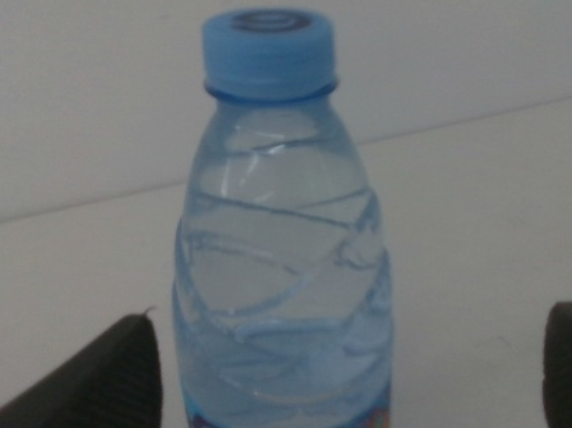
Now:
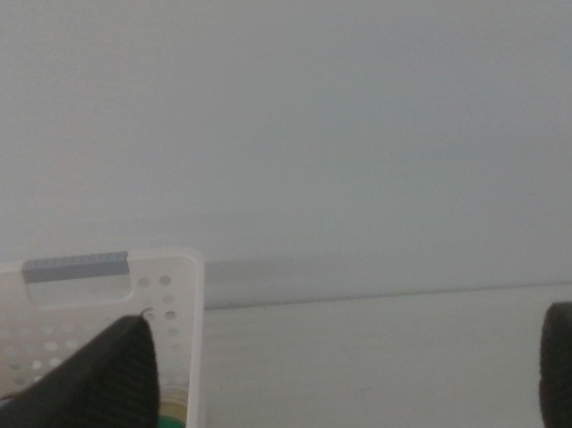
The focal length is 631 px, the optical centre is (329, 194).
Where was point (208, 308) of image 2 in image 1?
out of view
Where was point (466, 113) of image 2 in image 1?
out of view
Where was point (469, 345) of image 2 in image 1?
[105, 271]
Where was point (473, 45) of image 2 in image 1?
out of view
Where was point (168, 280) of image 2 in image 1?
out of view
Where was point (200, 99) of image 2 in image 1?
out of view
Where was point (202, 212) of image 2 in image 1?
out of view
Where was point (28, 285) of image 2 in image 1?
out of view
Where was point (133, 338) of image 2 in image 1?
on the gripper
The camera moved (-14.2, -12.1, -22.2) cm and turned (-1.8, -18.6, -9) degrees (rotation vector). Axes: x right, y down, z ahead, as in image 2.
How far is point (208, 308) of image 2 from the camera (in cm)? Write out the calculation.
In image 1: out of view, so can't triangulate
Depth ≈ 64.3 cm
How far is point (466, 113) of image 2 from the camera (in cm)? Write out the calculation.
In image 1: out of view, so can't triangulate
Depth ≈ 55.7 cm
